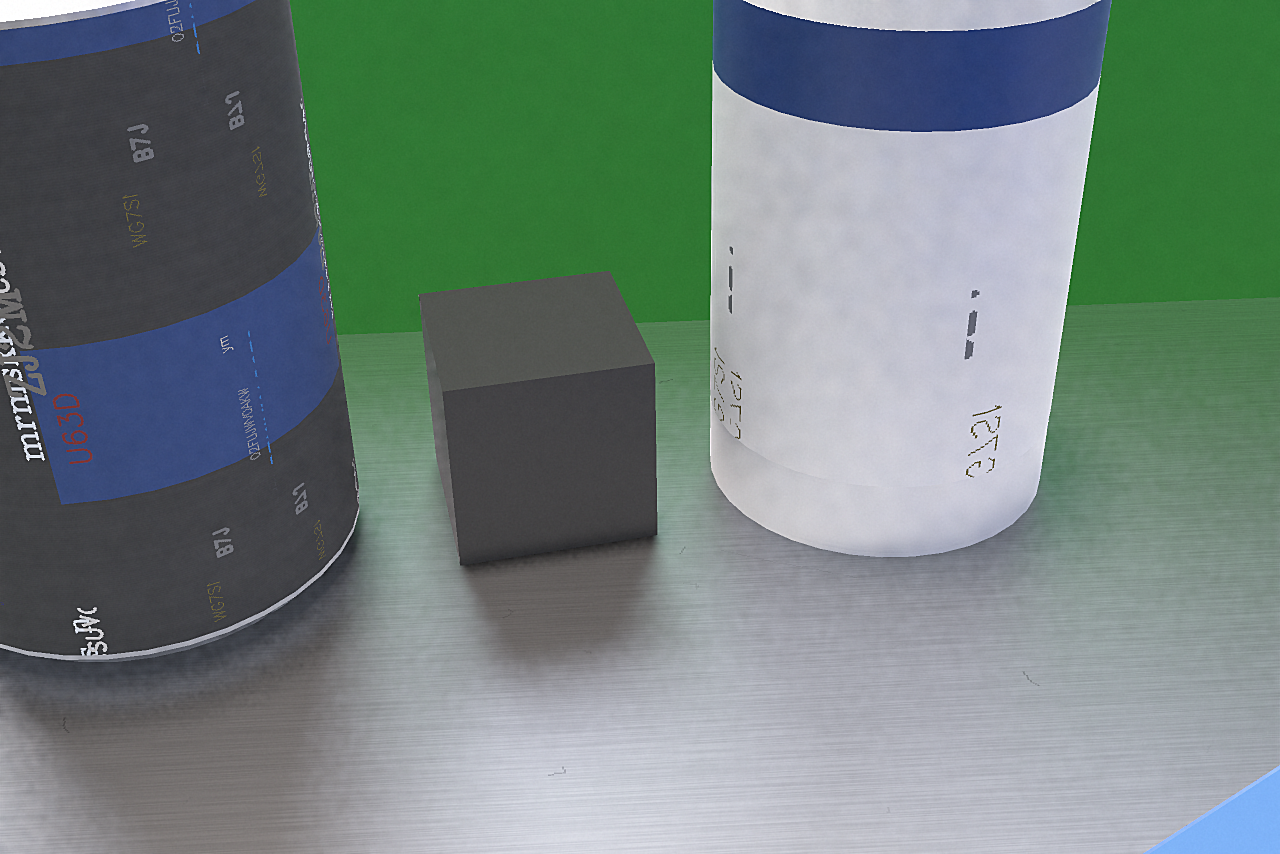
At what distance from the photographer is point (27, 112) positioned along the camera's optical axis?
0.636 ft

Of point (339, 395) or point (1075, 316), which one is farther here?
point (1075, 316)

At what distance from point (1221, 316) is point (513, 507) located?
0.174m

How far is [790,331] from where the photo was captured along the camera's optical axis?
0.819ft

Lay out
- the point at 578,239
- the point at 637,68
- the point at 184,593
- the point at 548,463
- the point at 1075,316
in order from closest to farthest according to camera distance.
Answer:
the point at 184,593 < the point at 548,463 < the point at 1075,316 < the point at 637,68 < the point at 578,239

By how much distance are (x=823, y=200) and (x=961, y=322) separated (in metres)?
0.030

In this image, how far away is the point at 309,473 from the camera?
0.248 m

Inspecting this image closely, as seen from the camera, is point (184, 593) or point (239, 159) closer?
point (239, 159)

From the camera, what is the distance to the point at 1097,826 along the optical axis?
0.213 m

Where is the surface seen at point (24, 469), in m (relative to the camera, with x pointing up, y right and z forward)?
(-0.006, -0.090, 0.221)

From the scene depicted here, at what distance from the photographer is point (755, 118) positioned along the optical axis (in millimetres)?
236

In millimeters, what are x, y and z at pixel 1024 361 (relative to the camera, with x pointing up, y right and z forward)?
(11, 64, 253)

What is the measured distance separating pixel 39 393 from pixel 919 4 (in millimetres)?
136

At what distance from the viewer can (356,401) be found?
0.314 m

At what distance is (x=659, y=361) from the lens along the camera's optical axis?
1.069 ft

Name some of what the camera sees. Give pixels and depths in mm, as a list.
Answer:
- block (541,415): 254 mm

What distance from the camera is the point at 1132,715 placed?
0.232m

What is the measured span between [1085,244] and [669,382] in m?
0.382
